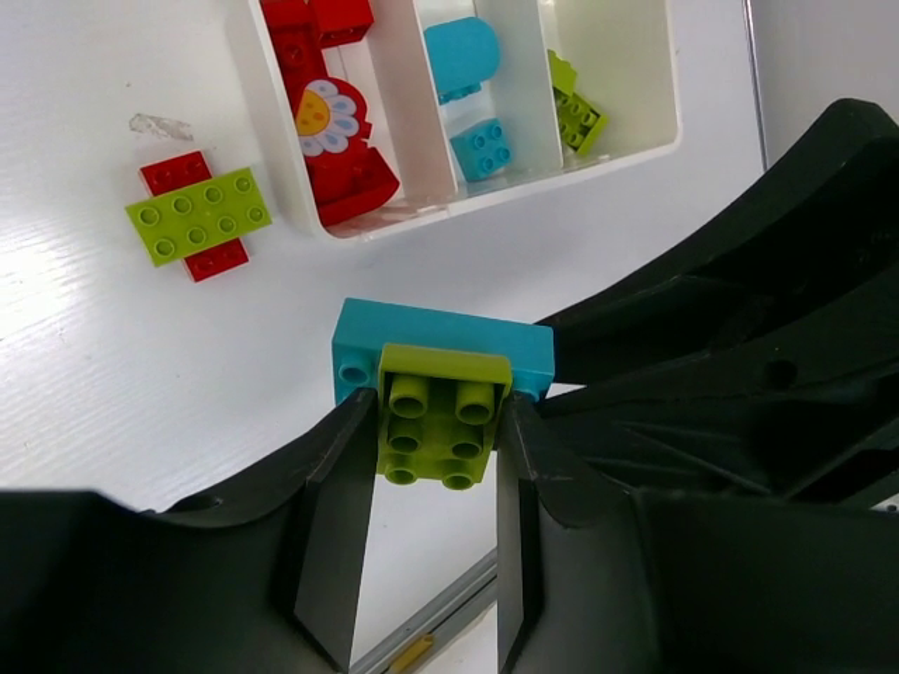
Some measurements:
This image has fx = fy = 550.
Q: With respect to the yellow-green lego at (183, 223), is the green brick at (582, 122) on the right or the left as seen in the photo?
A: right
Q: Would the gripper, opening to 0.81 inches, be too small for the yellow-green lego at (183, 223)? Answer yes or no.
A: yes
